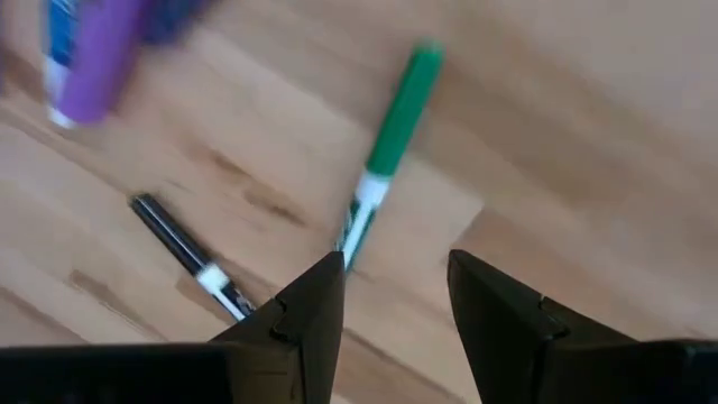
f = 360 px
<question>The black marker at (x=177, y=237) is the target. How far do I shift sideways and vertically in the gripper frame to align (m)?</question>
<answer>It's 0.103 m to the left and 0.023 m down.</answer>
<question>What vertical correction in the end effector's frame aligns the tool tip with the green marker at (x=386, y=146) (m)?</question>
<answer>Go 0.028 m up.</answer>
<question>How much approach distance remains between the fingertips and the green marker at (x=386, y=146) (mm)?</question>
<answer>Approx. 35 mm.</answer>
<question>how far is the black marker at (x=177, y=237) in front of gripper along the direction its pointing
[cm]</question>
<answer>About 6.2 cm, forward only.</answer>
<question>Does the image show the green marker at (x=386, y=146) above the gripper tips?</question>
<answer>Yes.</answer>
